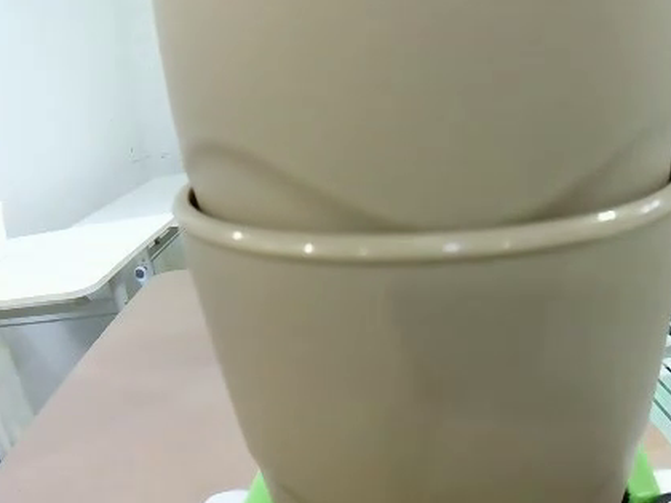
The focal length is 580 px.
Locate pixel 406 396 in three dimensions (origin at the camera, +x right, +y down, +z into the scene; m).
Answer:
(0.008, 0.017, 0.066)

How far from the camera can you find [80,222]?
246.2 cm

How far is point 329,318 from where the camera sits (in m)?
0.064

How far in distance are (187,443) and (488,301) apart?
1.596 feet

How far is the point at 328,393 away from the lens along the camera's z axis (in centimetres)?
7.0

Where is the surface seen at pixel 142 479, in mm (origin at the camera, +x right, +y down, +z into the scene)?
(-165, 190, 444)

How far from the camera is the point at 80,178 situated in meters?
2.495

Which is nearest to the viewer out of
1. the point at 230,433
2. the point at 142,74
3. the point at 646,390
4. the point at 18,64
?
the point at 646,390

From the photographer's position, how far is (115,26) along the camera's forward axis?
2.949 m

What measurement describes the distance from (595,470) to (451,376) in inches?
1.31

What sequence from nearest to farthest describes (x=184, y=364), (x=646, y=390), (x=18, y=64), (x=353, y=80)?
1. (x=353, y=80)
2. (x=646, y=390)
3. (x=184, y=364)
4. (x=18, y=64)

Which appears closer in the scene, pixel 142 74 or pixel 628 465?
pixel 628 465

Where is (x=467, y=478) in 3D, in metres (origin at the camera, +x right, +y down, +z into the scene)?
(0.017, 0.030, 0.071)

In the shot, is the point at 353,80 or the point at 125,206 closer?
the point at 353,80

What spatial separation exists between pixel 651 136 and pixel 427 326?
0.110 feet

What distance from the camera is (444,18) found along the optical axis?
49 mm

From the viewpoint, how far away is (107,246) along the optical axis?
136.9 cm

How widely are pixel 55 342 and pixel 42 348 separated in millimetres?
103

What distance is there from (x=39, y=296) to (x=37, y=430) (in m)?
0.609

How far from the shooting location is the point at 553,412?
2.63 inches

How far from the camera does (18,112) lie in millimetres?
1980

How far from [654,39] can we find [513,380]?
1.66 inches

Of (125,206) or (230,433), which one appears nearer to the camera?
(230,433)
